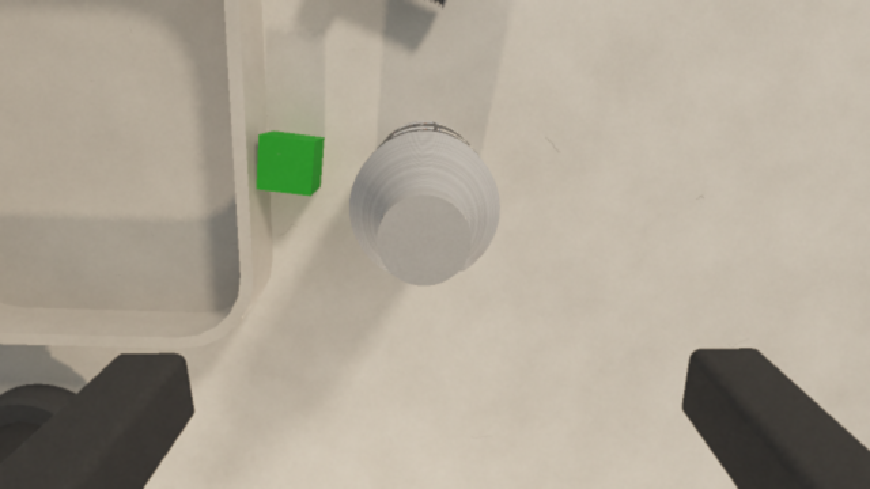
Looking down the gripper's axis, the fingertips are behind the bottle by 7 centimeters.
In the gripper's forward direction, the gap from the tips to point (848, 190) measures 23 centimeters.
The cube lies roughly 22 centimeters from the fingertips.
